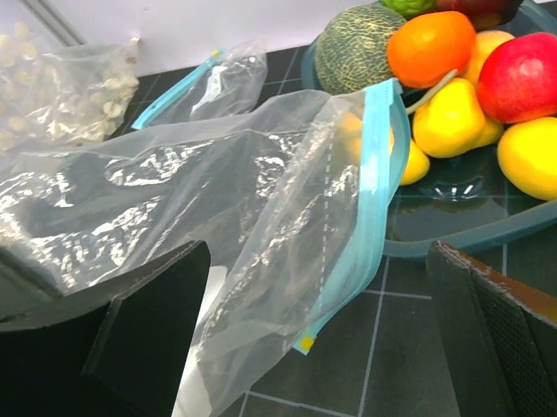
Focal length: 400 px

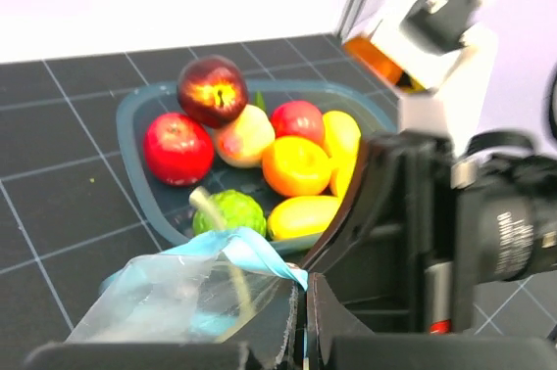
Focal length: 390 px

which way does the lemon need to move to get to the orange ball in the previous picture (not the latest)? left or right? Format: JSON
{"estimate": "left"}
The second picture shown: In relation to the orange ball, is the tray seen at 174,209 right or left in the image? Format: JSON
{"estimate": "left"}
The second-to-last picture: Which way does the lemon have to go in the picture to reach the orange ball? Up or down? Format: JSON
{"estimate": "up"}
